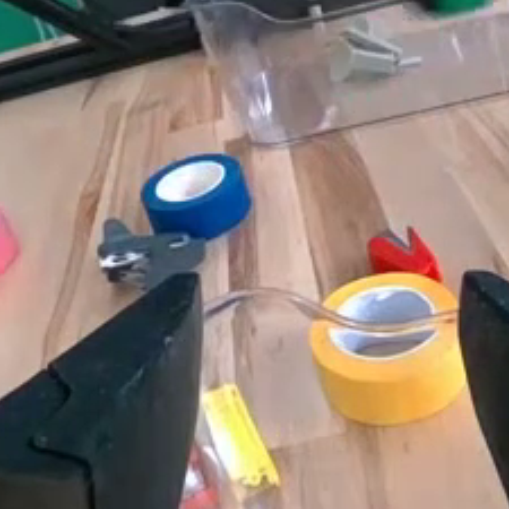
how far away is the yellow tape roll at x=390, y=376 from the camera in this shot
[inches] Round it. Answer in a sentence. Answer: The yellow tape roll at x=390, y=376 is at a depth of 10 in.
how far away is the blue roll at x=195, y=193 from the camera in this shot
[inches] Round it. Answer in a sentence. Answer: The blue roll at x=195, y=193 is at a depth of 17 in.
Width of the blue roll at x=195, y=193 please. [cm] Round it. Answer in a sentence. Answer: Edge to edge, the blue roll at x=195, y=193 spans 6 cm.
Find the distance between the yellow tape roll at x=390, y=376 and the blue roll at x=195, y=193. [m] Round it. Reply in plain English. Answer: Straight-line distance, the yellow tape roll at x=390, y=376 to the blue roll at x=195, y=193: 0.20 m.
